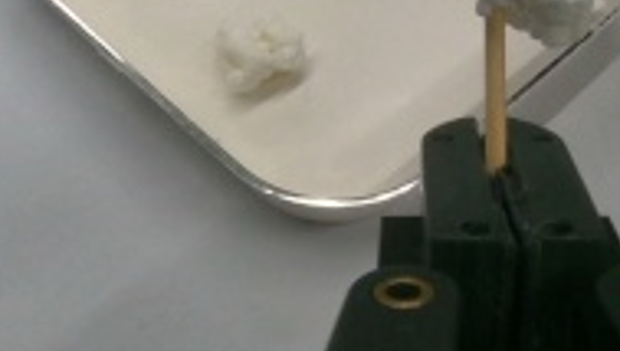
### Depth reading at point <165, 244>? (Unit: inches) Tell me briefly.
Maybe 6.7 in.

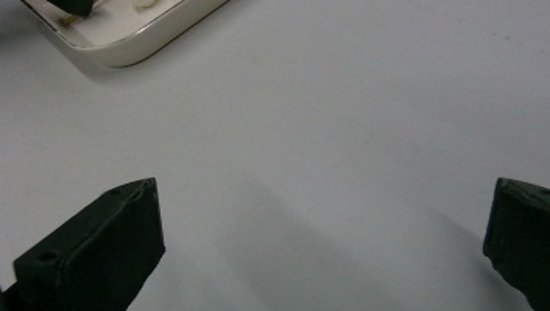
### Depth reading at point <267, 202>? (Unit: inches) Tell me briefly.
Maybe 4.9 in.

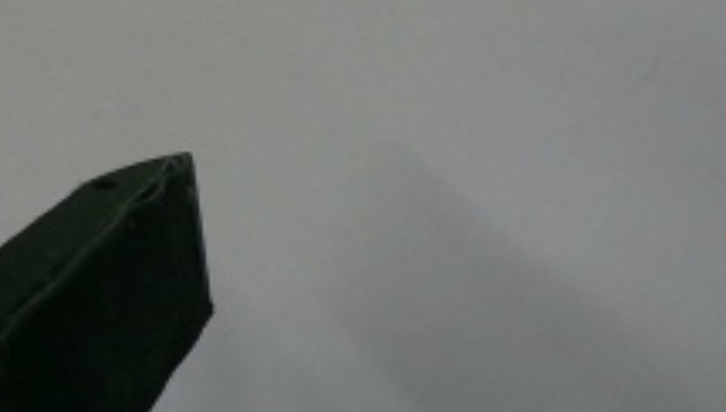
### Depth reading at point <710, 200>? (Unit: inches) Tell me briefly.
Maybe 4.3 in.

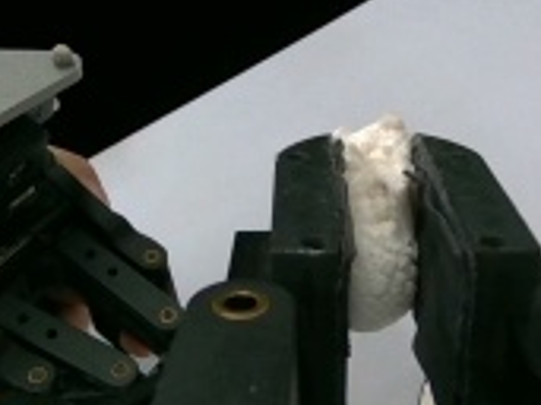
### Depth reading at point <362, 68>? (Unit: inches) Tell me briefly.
Maybe 18.0 in.

